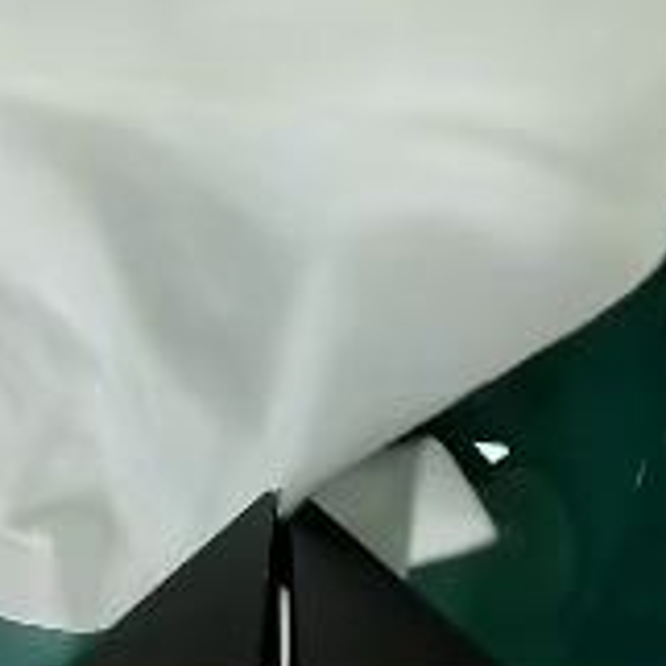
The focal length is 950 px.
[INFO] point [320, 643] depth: 11 cm.
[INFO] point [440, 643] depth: 11 cm.
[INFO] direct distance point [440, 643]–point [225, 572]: 3 cm.
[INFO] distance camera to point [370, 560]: 13 cm.
